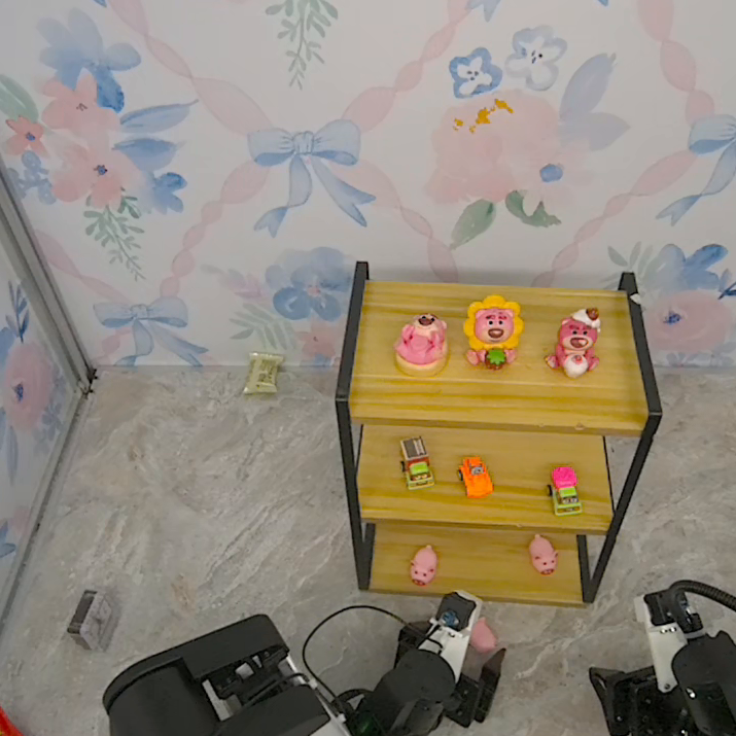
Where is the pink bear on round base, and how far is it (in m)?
(424, 348), 0.728 m
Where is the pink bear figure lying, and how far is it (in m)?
(575, 344), 0.716 m
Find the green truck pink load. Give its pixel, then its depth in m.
(565, 488), 0.837 m
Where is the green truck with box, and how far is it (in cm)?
(414, 453), 85.5 cm
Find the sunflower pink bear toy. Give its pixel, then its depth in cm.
(493, 325), 72.2 cm
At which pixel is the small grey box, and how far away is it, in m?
(93, 621), 0.906 m
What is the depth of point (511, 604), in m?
0.976
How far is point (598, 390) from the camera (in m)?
0.748
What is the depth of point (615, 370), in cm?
75.7
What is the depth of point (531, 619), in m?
0.963
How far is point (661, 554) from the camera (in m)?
1.020
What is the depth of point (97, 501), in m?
1.073
